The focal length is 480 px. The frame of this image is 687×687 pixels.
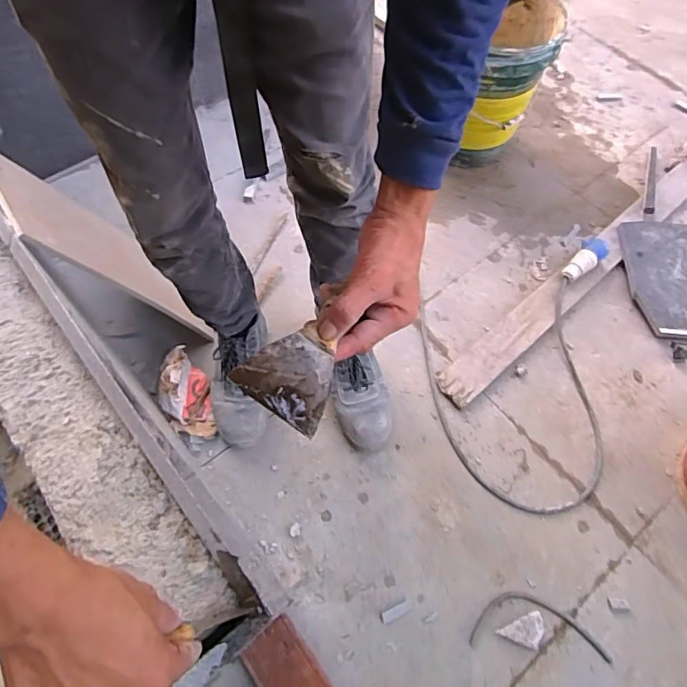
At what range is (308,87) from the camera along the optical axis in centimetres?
52.0

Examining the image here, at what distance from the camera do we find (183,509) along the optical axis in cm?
49.3

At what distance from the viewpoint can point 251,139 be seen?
0.58 meters

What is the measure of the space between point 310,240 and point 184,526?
457mm

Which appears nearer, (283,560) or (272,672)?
(272,672)

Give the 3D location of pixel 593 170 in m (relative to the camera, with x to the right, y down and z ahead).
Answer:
(0.714, -0.495, 1.363)

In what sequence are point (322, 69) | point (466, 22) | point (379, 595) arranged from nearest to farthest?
point (466, 22) → point (322, 69) → point (379, 595)

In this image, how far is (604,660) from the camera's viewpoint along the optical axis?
78.5cm

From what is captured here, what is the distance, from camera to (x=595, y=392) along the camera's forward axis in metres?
1.02

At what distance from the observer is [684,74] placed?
164.0 cm

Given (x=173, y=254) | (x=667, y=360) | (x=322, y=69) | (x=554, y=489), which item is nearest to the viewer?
(x=322, y=69)

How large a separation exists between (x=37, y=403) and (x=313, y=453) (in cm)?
49.2

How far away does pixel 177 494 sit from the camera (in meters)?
0.49

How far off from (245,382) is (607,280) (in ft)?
3.59

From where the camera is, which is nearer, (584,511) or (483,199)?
(584,511)

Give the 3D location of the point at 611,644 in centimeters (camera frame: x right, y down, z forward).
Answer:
(44.8, 50.4, 79.7)

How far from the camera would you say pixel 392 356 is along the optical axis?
103.4cm

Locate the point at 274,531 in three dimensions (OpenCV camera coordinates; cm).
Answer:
(-12.5, 33.8, 85.9)

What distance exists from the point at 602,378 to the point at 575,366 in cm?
5.9

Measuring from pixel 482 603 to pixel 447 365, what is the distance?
446 millimetres

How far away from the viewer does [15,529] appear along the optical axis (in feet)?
0.87

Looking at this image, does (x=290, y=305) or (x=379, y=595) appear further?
(x=290, y=305)

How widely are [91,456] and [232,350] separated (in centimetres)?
36.7
